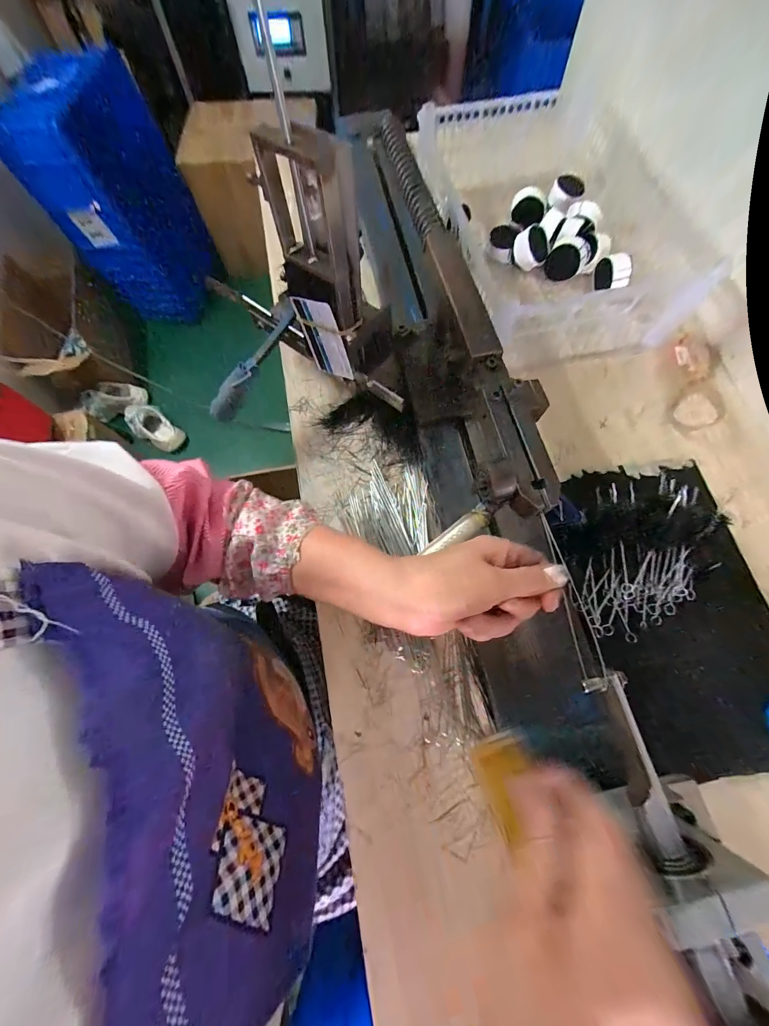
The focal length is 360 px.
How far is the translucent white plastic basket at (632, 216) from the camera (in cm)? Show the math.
Edge pixels: (522, 97), (637, 351)
Physical size ~ 39.7 cm
Apparent size = sqrt((637 - 522)**2 + (351 - 97)**2) = 279 px
Distance from the camera = focal length * physical size / apparent size = 360 * 39.7 / 279 = 51.2 cm
